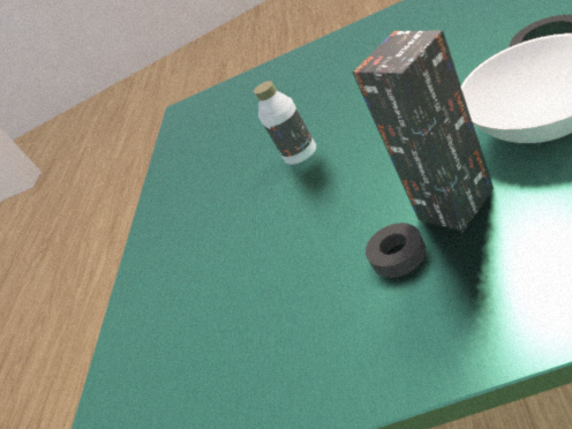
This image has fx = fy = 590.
Q1. From the viewpoint of this shot, is the bottle @ (x=284, y=123) under 40 cm away?
A1. No.

Q2. Is the gap between the camera and the bowl @ (x=543, y=87) smaller than 30 cm?
A2. No.

Q3. For this image, is the camera closer to the box @ (x=426, y=126) or not, when compared with the point at (x=505, y=108)?
A3. Yes.

Q4. I want to know how far the point at (x=469, y=66) is from the camera. Round it. Tell me briefly.
A4. 88 cm from the camera.

Q5. Under 100 cm from the camera, the point at (x=401, y=321)?
A5. Yes.

Q6. Is the point at (x=355, y=172) nearer the camera than the point at (x=454, y=100), or is it the reverse? Answer in a sentence.
A6. It's the point at (x=454, y=100).

